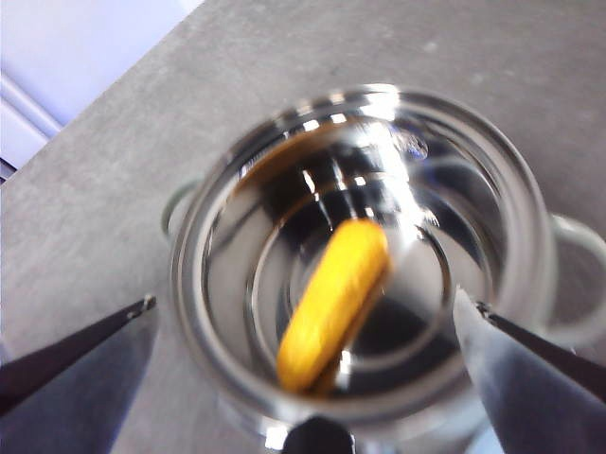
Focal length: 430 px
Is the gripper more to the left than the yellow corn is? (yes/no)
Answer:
yes
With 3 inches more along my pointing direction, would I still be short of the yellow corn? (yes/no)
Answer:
yes
